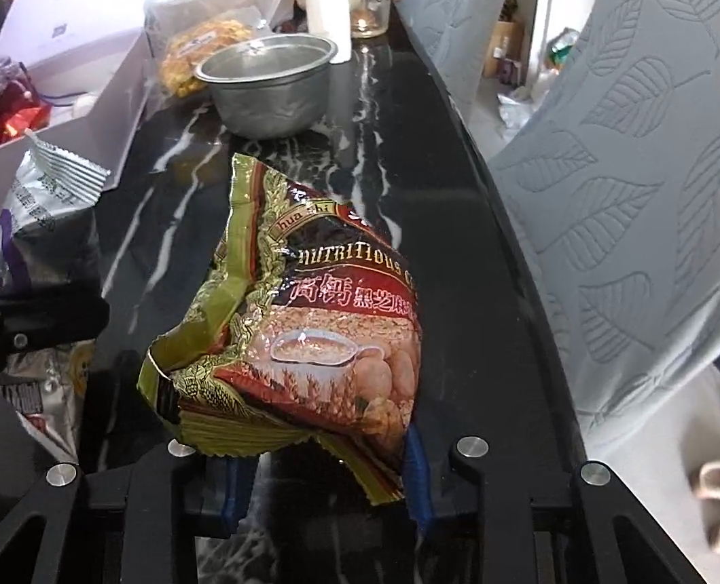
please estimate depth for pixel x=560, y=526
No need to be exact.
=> 68mm
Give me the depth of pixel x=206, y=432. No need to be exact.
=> 74mm
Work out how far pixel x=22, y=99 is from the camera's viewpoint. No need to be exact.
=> 281mm
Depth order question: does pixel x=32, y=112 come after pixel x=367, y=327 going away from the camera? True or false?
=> true
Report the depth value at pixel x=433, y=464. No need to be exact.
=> 78mm
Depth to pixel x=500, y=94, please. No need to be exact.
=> 1667mm
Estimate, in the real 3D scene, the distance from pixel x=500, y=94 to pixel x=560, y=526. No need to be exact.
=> 1946mm
